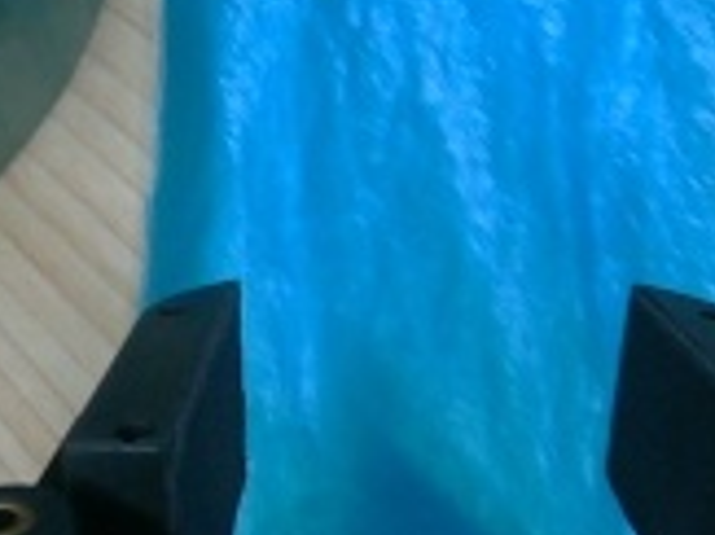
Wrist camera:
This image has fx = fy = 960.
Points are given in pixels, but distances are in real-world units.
est. distance the spot at (489, 107) to the spot at (581, 6) = 0.03 m
the spot at (489, 107) depth (from camera) = 0.16 m
the spot at (405, 67) z distance from camera = 0.16 m
distance camera to the spot at (576, 142) = 0.16 m
depth of the spot at (462, 344) = 0.15 m
the spot at (497, 2) to the spot at (138, 291) straight line = 0.08 m
the spot at (138, 291) distance to camera = 0.15 m
